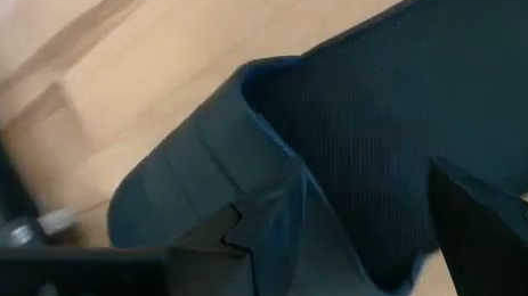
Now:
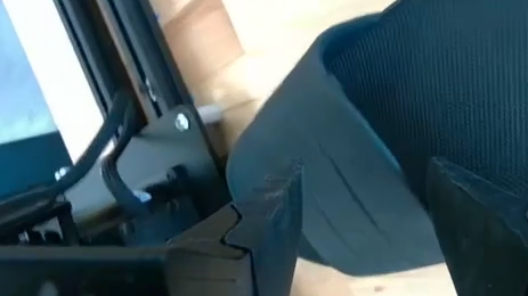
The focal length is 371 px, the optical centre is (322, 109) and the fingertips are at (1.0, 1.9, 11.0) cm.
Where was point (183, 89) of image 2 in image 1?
[24, 197]
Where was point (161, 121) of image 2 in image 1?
out of view
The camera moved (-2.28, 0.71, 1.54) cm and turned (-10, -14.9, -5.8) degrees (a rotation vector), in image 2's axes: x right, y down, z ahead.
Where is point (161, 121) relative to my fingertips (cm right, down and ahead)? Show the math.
In image 1: out of view, so can't triangulate
Depth ≈ 21.7 cm
Right of the camera = (x - centre x) × depth / focal length = (161 - 322) × 21.7 / 371 = -9.4 cm
Down from the camera = (y - centre y) × depth / focal length = (121 - 109) × 21.7 / 371 = 0.7 cm
From the fingertips = (right, down, depth) - fingertips = (-9.4, 0.7, 21.7) - (1.0, 1.9, 11.0) = (-10.4, -1.2, 10.7) cm
Between the fingers? no
